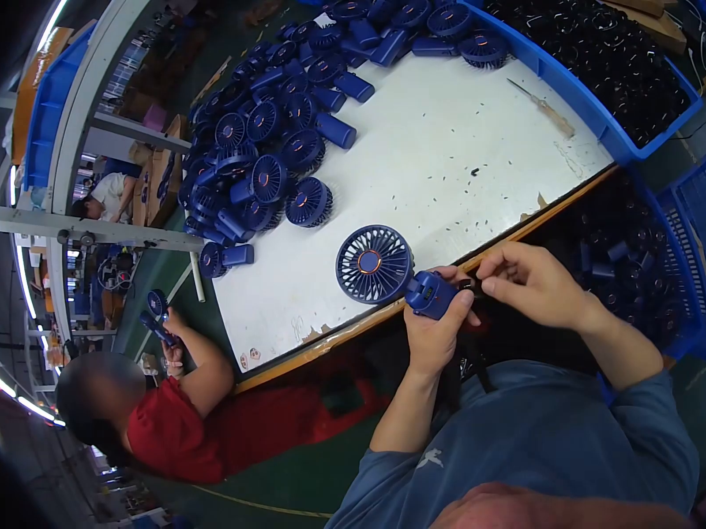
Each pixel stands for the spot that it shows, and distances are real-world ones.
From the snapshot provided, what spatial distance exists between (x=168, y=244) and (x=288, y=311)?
1.357ft

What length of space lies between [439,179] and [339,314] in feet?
0.892

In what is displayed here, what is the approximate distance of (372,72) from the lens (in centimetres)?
46.6

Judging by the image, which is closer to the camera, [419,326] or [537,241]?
[419,326]

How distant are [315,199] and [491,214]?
0.928 ft

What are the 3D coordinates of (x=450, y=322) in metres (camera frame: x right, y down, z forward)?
(0.105, 0.063, 0.277)

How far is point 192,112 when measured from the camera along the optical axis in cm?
101.3

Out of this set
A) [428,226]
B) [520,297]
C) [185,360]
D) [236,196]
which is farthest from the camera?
[185,360]

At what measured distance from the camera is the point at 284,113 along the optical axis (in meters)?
0.504

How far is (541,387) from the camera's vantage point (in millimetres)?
331

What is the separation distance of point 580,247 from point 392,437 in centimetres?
66.0

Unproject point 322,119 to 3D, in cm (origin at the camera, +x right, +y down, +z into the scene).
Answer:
(-6.2, -27.2, 46.1)

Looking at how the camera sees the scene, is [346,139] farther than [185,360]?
No

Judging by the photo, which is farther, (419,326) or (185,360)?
(185,360)

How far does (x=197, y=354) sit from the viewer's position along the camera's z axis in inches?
25.58

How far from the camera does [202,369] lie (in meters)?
0.560

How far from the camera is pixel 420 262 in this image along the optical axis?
0.394 meters

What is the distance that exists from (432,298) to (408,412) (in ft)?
0.598

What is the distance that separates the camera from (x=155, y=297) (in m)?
0.729

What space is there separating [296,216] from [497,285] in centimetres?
34.4

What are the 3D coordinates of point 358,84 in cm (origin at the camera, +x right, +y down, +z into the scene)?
(0.2, -35.2, 44.9)

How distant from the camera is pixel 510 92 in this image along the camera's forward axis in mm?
327

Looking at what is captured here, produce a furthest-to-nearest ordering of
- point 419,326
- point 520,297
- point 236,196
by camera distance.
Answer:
point 236,196 → point 419,326 → point 520,297
